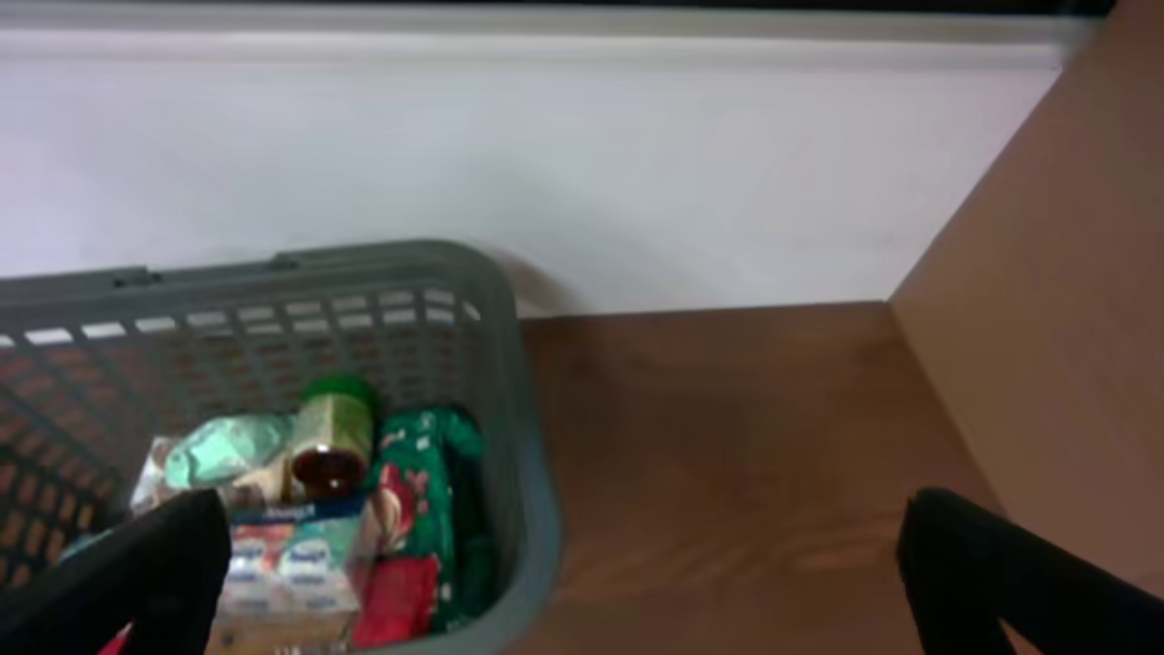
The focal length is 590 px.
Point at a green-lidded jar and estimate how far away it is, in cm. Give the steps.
Location: (337, 412)
Edges: (295, 431), (371, 442)
Apparent size = sqrt((371 - 295)^2 + (442 - 431)^2) = 77 px
Actual size: about 6.3 cm
Distance = focal length * actual size / apparent size = 590 * 6.3 / 77 = 48.3 cm
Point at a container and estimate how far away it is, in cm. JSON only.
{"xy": [142, 352], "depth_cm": 47.3}
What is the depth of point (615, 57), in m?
0.52
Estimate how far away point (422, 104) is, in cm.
53.1
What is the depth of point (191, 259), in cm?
63.9
